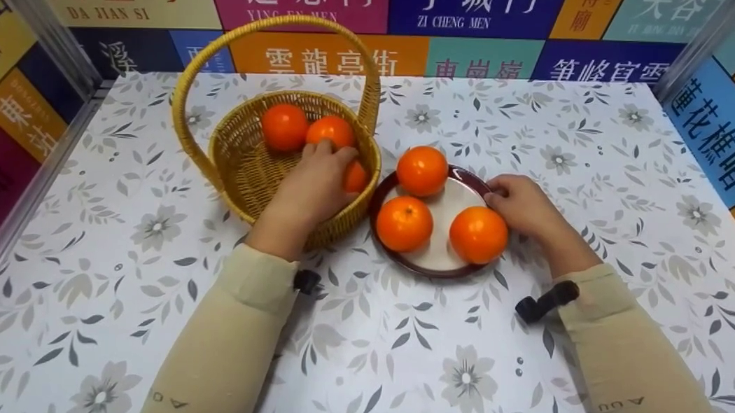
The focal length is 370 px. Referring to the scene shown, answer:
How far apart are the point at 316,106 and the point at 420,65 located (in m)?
0.258

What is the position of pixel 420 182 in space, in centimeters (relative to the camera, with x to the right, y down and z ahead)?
(7.9, -3.7, 54.6)

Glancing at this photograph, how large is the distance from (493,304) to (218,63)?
0.683 metres

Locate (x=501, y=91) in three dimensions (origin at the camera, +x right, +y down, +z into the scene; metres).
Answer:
(0.277, -0.238, 0.746)

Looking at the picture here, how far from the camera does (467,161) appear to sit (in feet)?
2.099

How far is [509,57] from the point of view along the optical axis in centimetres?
73.6

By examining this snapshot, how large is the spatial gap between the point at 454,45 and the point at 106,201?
26.45 inches

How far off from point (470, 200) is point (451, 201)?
0.030m

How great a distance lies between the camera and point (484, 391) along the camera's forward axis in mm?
445

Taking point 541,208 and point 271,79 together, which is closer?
point 541,208

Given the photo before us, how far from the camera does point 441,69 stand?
2.468 feet

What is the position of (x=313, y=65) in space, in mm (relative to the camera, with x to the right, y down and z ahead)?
(-111, -289, 752)

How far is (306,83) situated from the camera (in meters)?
0.752

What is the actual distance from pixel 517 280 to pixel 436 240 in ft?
0.415

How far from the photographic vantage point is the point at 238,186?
0.595 meters

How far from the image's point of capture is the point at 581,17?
65.7 centimetres

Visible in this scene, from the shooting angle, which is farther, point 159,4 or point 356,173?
point 159,4

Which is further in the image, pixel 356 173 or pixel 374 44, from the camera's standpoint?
pixel 374 44

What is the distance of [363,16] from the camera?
26.30 inches

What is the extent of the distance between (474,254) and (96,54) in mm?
814

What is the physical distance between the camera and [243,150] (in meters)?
0.627
